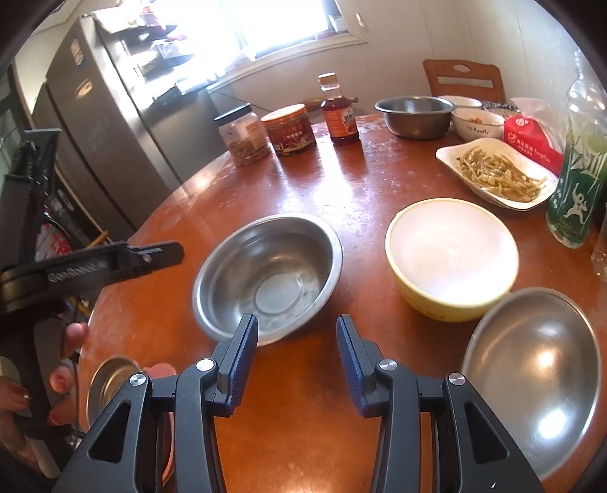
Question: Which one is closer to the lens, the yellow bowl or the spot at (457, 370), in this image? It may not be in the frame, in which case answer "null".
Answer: the spot at (457, 370)

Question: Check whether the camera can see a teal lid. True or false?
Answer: false

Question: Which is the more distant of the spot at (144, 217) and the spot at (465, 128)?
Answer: the spot at (144, 217)

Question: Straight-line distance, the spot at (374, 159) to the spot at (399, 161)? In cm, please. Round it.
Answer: 4 cm

